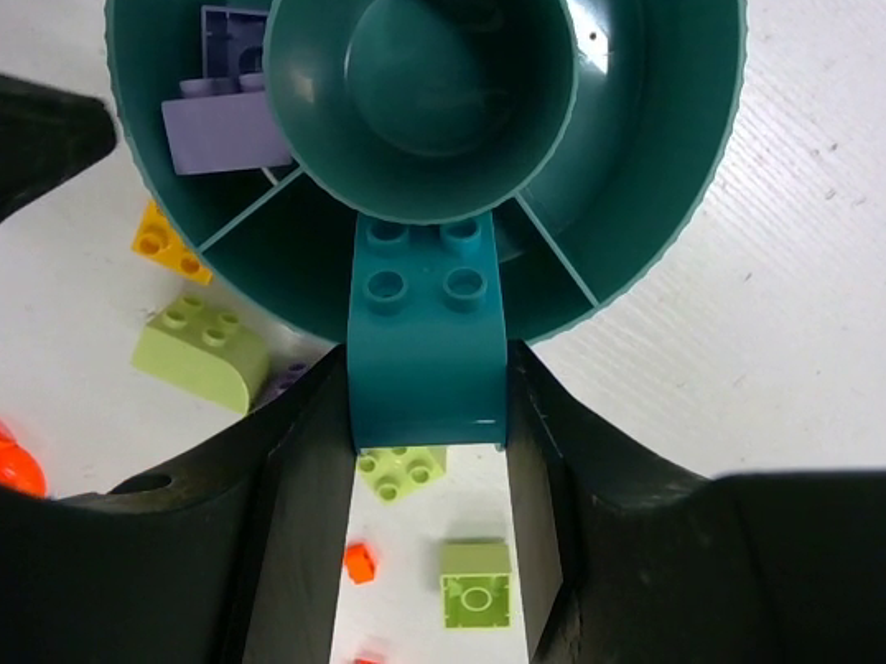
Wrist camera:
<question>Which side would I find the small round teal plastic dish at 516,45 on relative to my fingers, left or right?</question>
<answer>It's right for the small round teal plastic dish at 516,45.</answer>
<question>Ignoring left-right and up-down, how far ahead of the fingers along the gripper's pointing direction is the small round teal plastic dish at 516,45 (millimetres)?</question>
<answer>70 mm more.</answer>
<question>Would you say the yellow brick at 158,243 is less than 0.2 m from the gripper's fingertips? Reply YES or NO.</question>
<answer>YES</answer>
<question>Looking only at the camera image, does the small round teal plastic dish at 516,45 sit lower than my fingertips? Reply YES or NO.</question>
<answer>NO.</answer>
